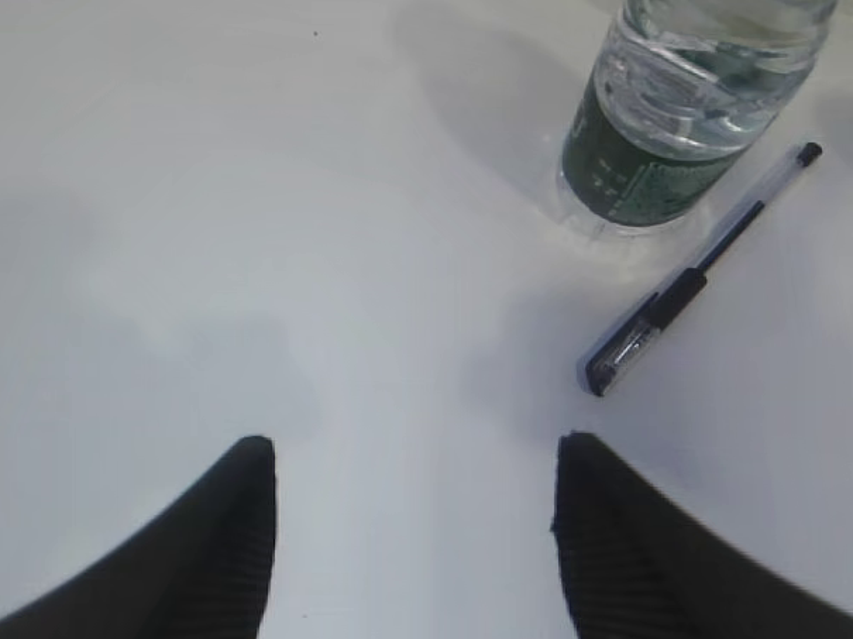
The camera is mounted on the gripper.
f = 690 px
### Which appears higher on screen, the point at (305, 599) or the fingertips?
The fingertips.

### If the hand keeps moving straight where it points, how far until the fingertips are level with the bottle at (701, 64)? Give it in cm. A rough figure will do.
10 cm.

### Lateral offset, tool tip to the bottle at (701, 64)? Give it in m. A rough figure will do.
Right: 0.08 m.

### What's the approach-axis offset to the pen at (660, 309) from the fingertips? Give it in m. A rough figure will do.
0.17 m.

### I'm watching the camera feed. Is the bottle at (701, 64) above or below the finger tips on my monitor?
Above.

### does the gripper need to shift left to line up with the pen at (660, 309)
No.

